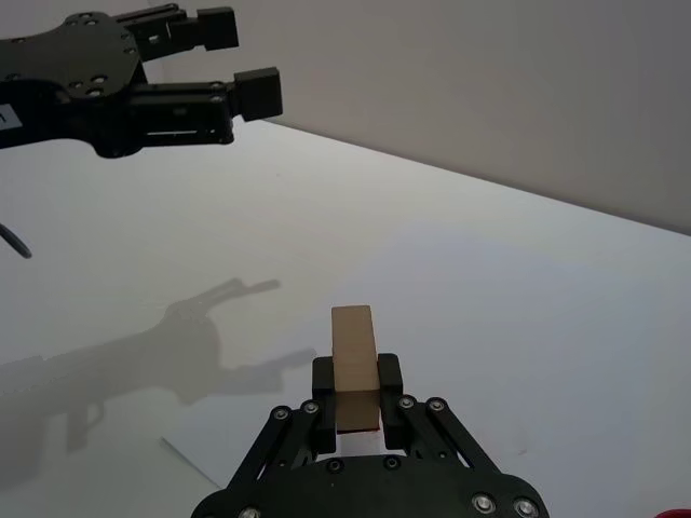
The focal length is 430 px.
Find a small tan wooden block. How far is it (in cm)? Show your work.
Location: (356, 375)
Opposite edges: (353, 305), (359, 431)
Apparent size = √((359 - 353)² + (431 - 305)²) = 126 px
True size ≈ 5.0 cm
Depth = focal length × true size / apparent size = 430 × 5.0 / 126 = 17.1 cm
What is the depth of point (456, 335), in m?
0.292
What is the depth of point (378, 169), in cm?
51.9
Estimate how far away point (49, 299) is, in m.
0.333
